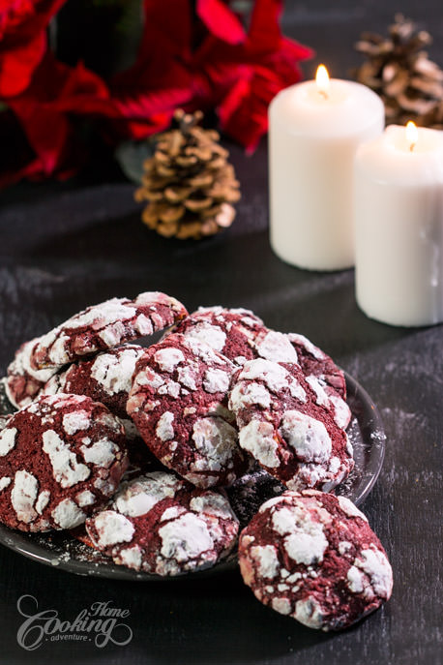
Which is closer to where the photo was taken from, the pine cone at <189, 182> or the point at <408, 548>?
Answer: I'd say the point at <408, 548>.
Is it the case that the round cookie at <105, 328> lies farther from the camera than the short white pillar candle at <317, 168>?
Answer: Nope.
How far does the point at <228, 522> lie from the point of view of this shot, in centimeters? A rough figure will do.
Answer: Around 53 cm.
